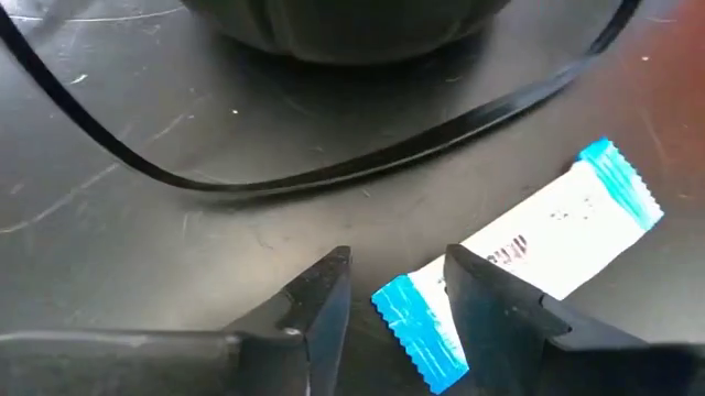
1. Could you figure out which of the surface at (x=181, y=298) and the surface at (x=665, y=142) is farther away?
The surface at (x=665, y=142) sits farther back.
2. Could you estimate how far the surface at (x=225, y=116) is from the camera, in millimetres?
The depth is 124 mm.
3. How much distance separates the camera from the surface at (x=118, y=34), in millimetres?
It's 130 mm away.
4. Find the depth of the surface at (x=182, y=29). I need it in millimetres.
It's roughly 132 mm from the lens.
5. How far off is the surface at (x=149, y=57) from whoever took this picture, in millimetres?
About 128 mm.
